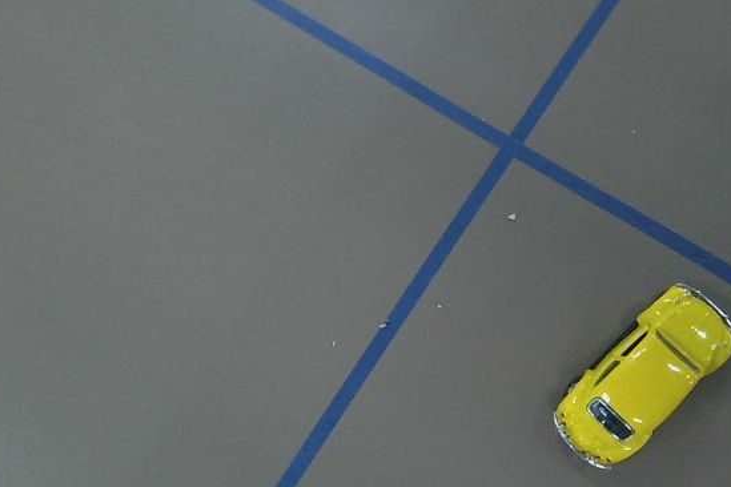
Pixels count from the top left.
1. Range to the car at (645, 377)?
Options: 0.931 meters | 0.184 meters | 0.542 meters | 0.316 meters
0.316 meters
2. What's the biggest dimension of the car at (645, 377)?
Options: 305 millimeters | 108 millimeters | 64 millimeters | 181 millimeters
108 millimeters
